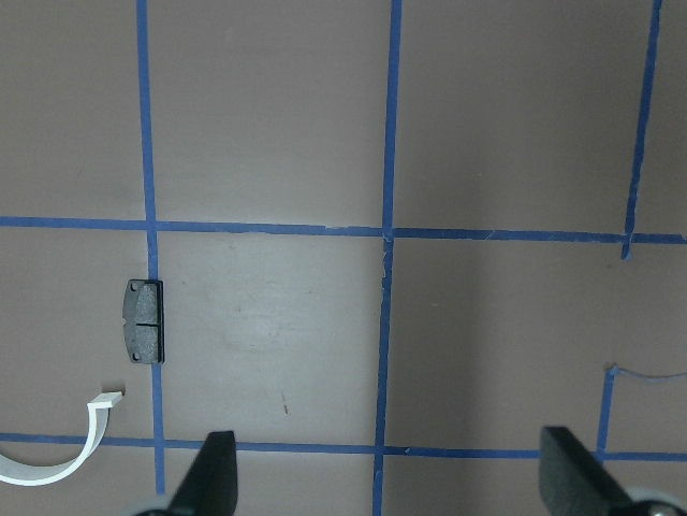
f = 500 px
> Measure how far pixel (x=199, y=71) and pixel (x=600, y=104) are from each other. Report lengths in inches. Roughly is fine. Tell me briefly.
The estimated distance from pixel (x=600, y=104) to pixel (x=199, y=71) is 15 inches.
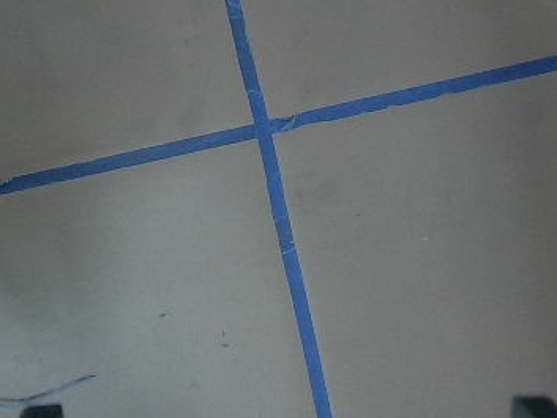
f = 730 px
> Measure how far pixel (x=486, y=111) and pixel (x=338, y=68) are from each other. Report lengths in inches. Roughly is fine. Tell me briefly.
The estimated distance from pixel (x=338, y=68) to pixel (x=486, y=111) is 4 inches.
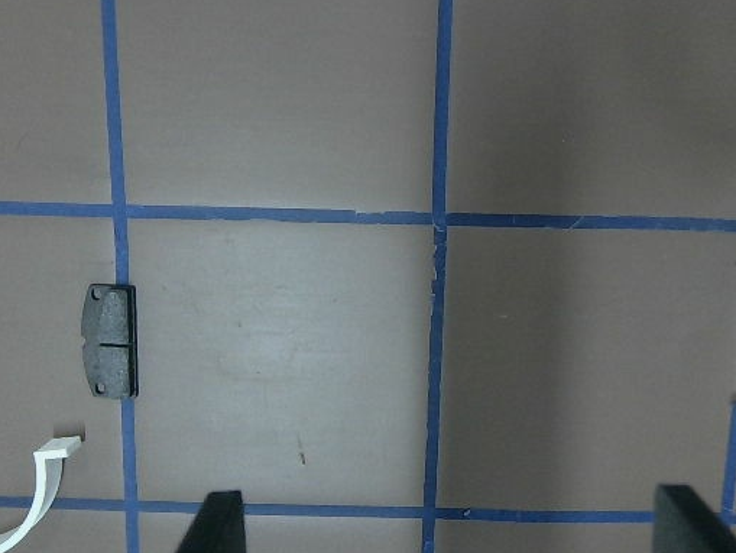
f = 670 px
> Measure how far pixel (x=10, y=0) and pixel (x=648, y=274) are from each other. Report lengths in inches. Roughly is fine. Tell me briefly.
The estimated distance from pixel (x=648, y=274) to pixel (x=10, y=0) is 20 inches.
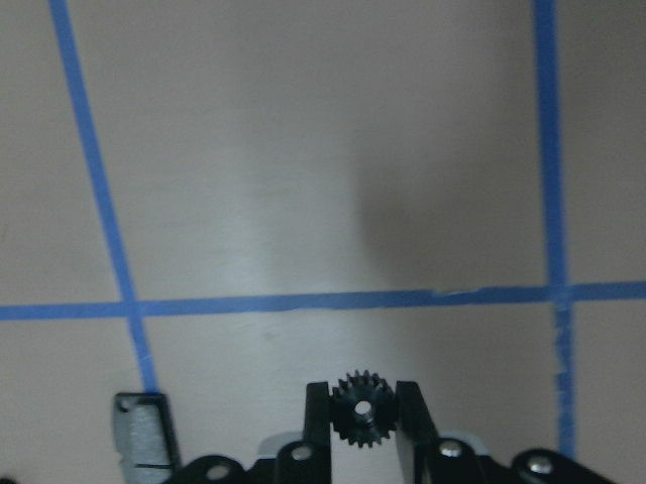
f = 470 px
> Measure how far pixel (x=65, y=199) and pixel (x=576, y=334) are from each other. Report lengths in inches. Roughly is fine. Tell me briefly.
The estimated distance from pixel (x=576, y=334) to pixel (x=65, y=199) is 11 inches.
